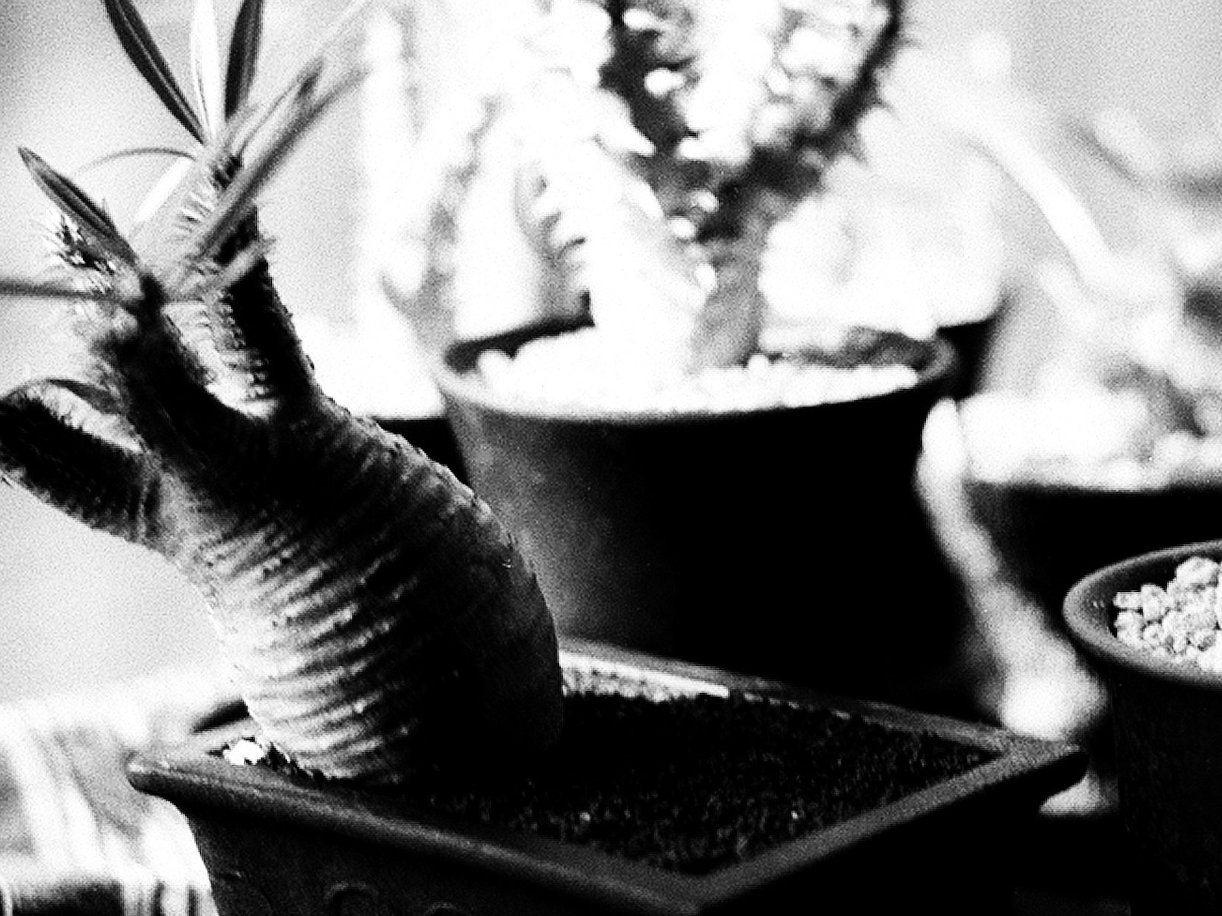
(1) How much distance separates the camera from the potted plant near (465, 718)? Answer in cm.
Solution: ~61.1 centimetres
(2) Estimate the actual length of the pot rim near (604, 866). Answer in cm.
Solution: ~13.9 centimetres
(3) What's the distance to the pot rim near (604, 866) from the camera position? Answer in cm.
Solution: ~58.0 centimetres
